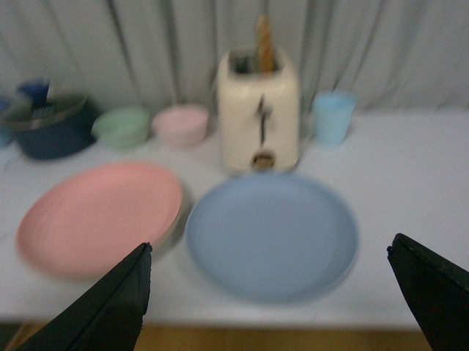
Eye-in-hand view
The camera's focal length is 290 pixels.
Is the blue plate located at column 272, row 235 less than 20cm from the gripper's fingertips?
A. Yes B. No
B

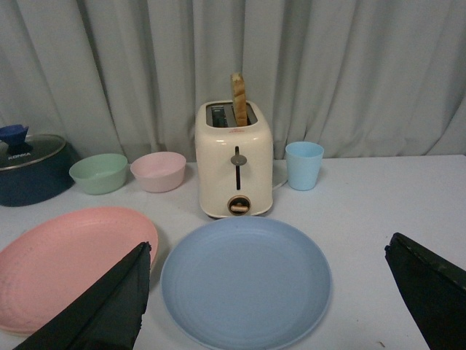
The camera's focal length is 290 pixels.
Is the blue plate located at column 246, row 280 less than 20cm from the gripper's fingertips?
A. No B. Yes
A

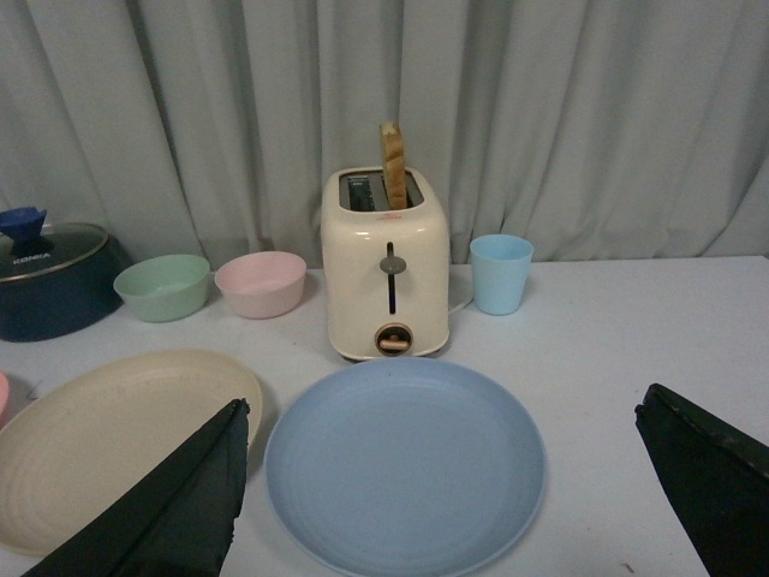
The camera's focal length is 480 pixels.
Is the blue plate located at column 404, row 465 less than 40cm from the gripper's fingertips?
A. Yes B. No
A

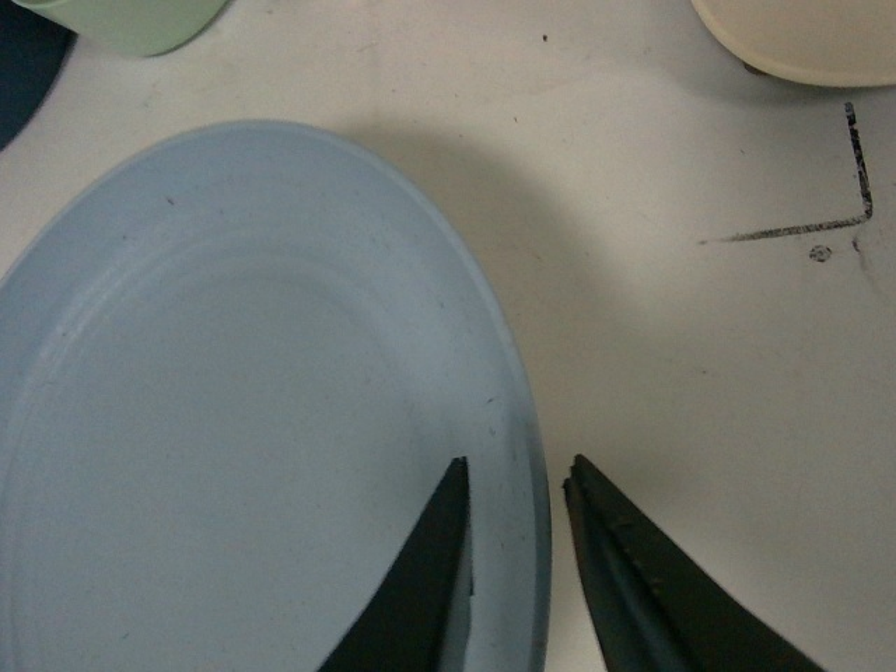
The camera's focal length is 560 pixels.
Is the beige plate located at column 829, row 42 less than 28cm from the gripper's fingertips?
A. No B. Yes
B

